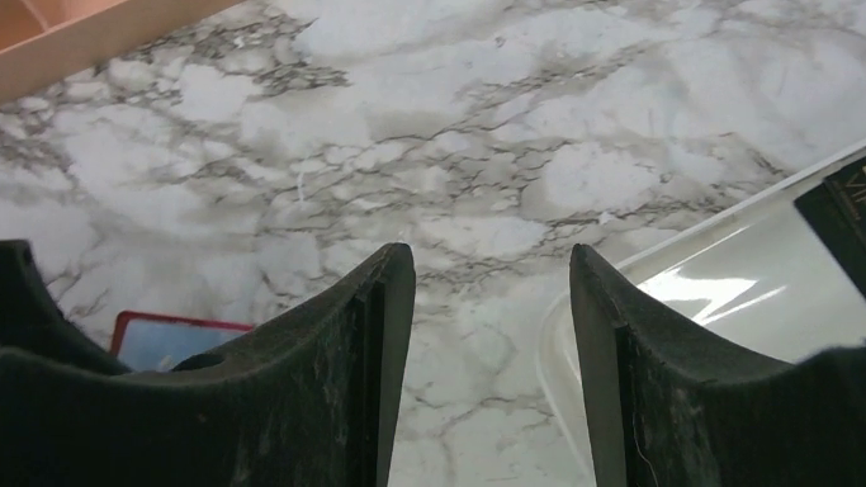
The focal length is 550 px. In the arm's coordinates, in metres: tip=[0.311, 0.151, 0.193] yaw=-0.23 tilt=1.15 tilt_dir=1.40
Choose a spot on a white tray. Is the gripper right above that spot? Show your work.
White tray: pixel (784, 306)
Where the gripper would land: (539, 301)
Offset right in the image: about 0.135 m
Offset up in the image: about -0.004 m
Image right, in the arm's axes = (cos(yaw), sin(yaw)) = (cos(-0.23), sin(-0.23)) = (0.974, -0.228)
Image up, in the arm's axes = (-sin(yaw), cos(yaw)) = (0.228, 0.974)
Move = offset right * image right + offset up * image up = 0.135 * (0.974, -0.228) + (-0.004) * (0.228, 0.974) = (0.131, -0.035) m
Target = tip + move = (0.311, 0.151) + (0.131, -0.035) = (0.442, 0.116) m
Length of the move = sqrt(0.131^2 + (-0.035)^2) = 0.136 m
Lined up (within 0.02 m)? 0.136 >= 0.02, so no
